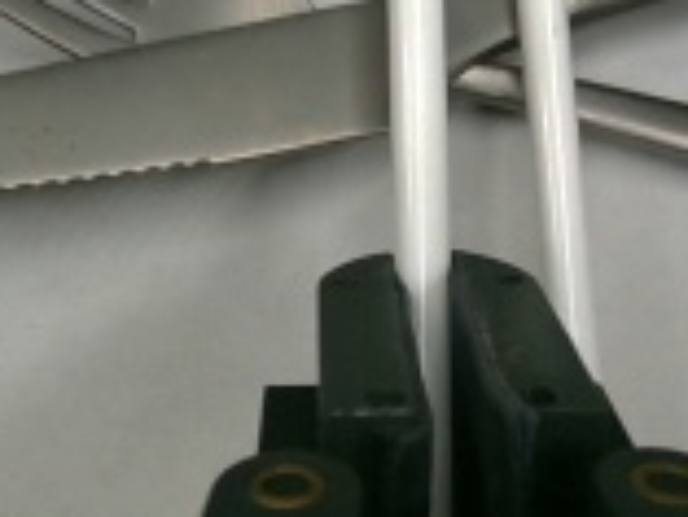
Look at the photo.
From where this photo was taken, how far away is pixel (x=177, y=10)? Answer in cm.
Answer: 13.0cm
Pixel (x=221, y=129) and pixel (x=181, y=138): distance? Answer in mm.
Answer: 5mm
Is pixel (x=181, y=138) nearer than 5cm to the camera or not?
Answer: Nope
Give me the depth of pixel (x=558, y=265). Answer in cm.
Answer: 11.8cm
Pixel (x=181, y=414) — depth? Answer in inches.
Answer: 4.7in
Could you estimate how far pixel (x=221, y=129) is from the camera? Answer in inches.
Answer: 4.8in
